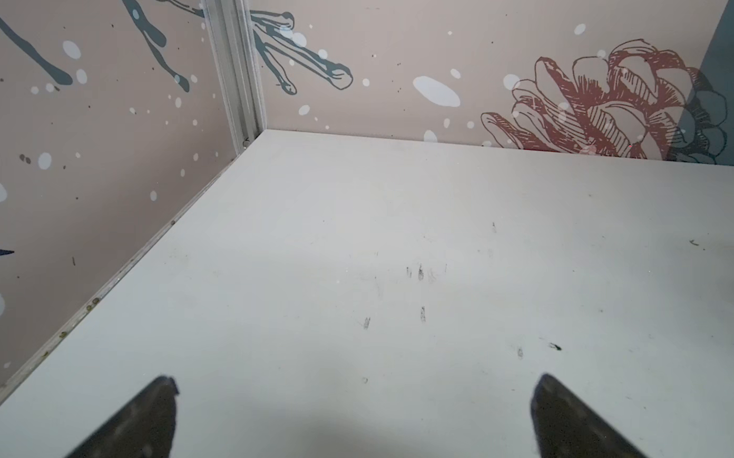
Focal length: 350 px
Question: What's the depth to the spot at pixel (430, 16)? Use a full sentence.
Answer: Relative to the camera, the spot at pixel (430, 16) sits at a depth of 40.7cm.

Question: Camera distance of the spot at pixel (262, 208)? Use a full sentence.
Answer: From where the picture was taken, the spot at pixel (262, 208) is about 35.2cm away.

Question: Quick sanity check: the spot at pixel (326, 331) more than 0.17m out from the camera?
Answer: Yes.

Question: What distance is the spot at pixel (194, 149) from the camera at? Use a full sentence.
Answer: The z-distance from the camera to the spot at pixel (194, 149) is 43.6cm.

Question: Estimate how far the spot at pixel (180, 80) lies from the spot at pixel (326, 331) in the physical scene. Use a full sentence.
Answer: A string stretched from the spot at pixel (326, 331) to the spot at pixel (180, 80) would measure 33.0cm.

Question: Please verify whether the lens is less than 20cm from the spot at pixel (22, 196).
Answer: No.

